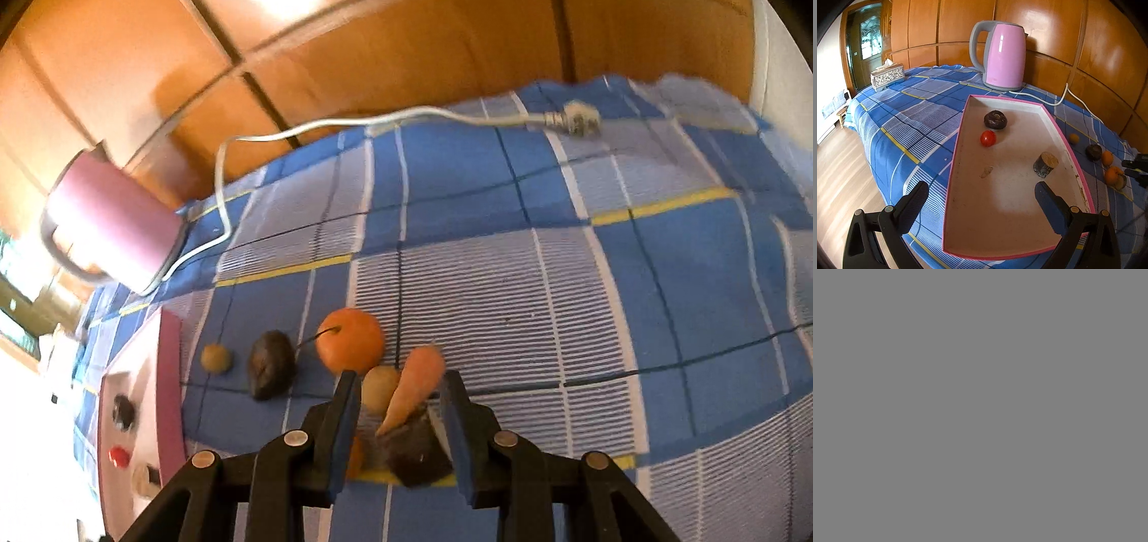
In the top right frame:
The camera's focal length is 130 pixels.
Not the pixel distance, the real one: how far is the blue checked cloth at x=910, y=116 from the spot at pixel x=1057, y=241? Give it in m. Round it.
~0.36 m.
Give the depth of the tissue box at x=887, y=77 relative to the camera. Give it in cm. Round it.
~40 cm.
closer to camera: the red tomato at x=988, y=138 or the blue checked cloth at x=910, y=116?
The red tomato.
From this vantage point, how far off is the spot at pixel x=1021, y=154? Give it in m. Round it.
~0.20 m.
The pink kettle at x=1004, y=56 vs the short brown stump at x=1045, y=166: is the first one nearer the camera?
Nope.
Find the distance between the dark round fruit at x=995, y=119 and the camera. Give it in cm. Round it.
~23 cm.
